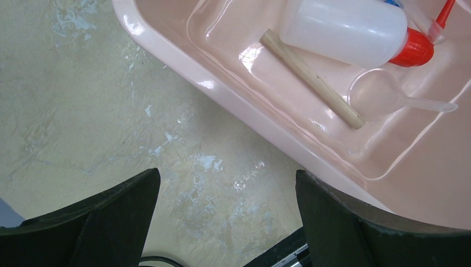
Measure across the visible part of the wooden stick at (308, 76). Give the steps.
Physical size ≈ 15.3 cm
Edges: (263, 34), (361, 126)
Size in pixels = √((361 − 263)² + (126 − 34)²) = 134 px
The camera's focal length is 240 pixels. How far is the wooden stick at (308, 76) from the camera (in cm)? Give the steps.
Depth = focal length × physical size ÷ size in pixels = 240 × 15.3 ÷ 134 = 27.4 cm
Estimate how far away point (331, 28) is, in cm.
21.1
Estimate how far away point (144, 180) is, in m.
0.123
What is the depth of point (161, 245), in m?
0.317
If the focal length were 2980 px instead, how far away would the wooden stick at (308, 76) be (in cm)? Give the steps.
Depth = focal length × physical size ÷ size in pixels = 2980 × 15.3 ÷ 134 = 340.3 cm
